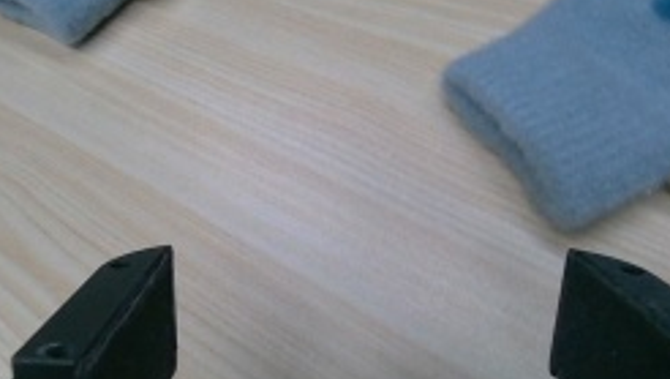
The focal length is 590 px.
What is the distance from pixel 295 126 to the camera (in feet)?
0.576

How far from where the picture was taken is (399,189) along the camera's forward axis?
0.158 metres

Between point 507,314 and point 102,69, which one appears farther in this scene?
point 102,69

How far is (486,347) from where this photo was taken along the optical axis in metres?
0.131

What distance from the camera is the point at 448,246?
0.480 feet

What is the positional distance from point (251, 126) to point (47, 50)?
93mm

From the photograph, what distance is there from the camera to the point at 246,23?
20.5 cm

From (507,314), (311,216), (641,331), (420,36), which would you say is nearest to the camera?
(641,331)

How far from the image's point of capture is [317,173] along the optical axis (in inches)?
6.48

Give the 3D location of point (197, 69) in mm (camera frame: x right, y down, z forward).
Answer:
(-45, -39, 196)

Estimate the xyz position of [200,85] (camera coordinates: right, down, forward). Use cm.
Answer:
(-4.3, -3.3, 19.2)

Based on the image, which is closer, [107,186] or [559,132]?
[559,132]

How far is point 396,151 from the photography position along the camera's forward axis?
165 millimetres

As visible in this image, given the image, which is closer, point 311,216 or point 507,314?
point 507,314

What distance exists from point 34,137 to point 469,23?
143 mm

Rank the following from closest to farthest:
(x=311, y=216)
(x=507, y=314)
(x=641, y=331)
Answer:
(x=641, y=331)
(x=507, y=314)
(x=311, y=216)

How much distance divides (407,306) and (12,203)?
0.405ft

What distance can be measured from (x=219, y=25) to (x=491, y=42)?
0.093 m

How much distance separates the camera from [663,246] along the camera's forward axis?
138mm

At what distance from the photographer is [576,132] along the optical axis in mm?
143

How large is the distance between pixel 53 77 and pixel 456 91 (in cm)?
13.8

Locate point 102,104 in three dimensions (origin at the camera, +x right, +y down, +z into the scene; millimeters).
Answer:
(-77, -28, 194)

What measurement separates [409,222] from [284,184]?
0.037 m
